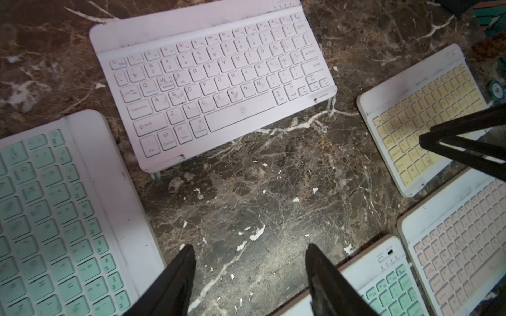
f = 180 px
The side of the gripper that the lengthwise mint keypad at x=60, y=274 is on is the left.
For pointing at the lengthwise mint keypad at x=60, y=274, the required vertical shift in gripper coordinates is down.
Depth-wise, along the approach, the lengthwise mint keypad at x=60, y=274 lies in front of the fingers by 1.1 inches.
